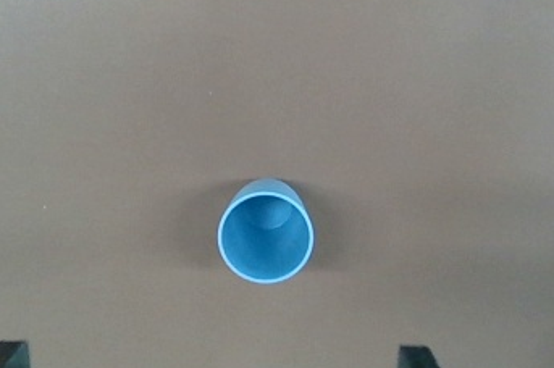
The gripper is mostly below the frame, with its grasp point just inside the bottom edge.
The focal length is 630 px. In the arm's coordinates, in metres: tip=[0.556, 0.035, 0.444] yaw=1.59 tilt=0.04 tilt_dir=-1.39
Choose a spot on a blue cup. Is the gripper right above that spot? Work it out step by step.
Blue cup: pixel (265, 231)
Spot straight below the gripper: (264, 138)
Offset right in the image ≈ 0.001 m
Offset up in the image ≈ -0.088 m
Image right, in the arm's axes = (cos(yaw), sin(yaw)) = (cos(1.59), sin(1.59)) = (-0.019, 1.000)
Image up, in the arm's axes = (-sin(yaw), cos(yaw)) = (-1.000, -0.019)
Move = offset right × image right + offset up × image up = 0.001 × (-0.019, 1.000) + (-0.088) × (-1.000, -0.019) = (0.088, 0.003) m
New position = tip + move = (0.556, 0.035) + (0.088, 0.003) = (0.644, 0.038) m
Distance to move = √(0.088² + 0.003²) = 0.088 m
Lined up (within 0.02 m)? 0.088 ≥ 0.02, so no
